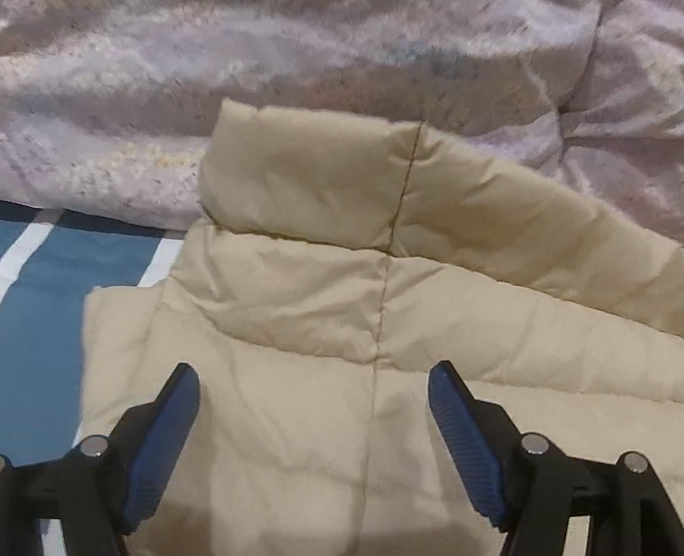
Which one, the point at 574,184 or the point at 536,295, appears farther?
the point at 574,184

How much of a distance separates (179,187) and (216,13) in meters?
0.123

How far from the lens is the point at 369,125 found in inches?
5.00

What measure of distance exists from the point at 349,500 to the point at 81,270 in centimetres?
23.8

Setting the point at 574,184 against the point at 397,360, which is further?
the point at 574,184

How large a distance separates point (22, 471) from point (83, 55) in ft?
0.892

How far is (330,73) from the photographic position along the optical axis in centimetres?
21.7

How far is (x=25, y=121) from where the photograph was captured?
0.202m

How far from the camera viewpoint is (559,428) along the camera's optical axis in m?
0.126

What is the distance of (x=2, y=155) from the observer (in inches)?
8.10

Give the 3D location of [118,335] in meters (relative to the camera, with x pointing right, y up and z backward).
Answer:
(-0.104, -0.027, -0.157)

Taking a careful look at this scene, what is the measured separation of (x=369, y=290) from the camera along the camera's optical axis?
0.140 metres

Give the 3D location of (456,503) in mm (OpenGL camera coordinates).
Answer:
(36, -69, -100)

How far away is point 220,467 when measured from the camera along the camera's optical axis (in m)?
0.099

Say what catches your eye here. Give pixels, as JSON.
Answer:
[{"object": "quilted beige puffer jacket", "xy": [405, 422]}]

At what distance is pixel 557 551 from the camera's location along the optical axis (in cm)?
4.2

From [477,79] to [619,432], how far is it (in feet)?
0.737

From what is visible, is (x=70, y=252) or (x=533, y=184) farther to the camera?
(x=70, y=252)
